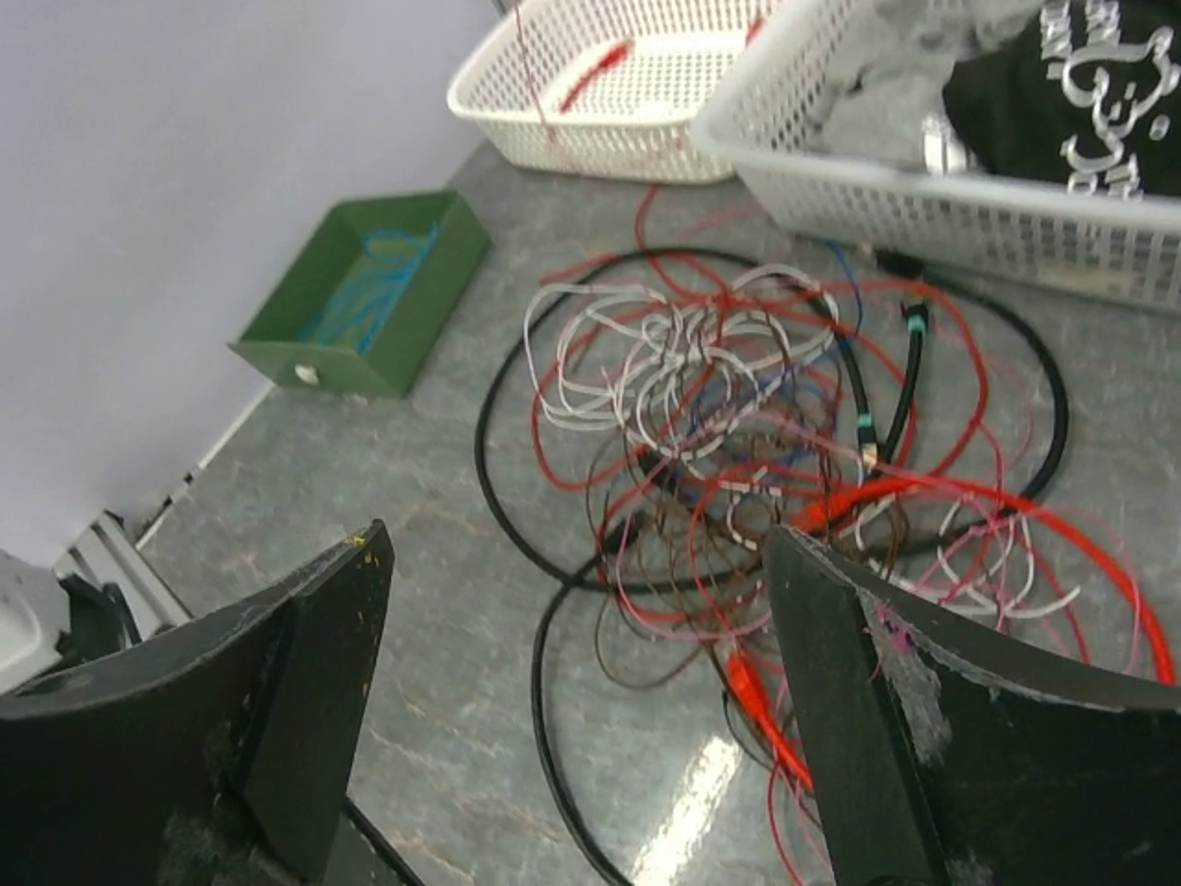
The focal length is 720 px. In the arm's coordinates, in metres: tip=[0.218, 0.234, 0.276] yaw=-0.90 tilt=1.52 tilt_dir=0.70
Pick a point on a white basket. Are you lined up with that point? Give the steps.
White basket: at (1104, 248)
Where the gripper would land if lowered straight down: (807, 790)
Gap right in the image ≈ 0.202 m
Gap up in the image ≈ 0.220 m
Image right, in the arm's axes = (cos(yaw), sin(yaw)) = (cos(-0.90), sin(-0.90)) = (0.622, -0.783)
Image up, in the arm's axes = (-sin(yaw), cos(yaw)) = (0.783, 0.622)
Move = gap right · image right + gap up · image up = 0.202 · (0.622, -0.783) + 0.220 · (0.783, 0.622) = (0.298, -0.021) m
New position = tip + move = (0.218, 0.234) + (0.298, -0.021) = (0.516, 0.213) m
Length of the move = √(0.298² + (-0.021)²) = 0.299 m
Lined up (within 0.02 m)? 0.299 ≥ 0.02, so no
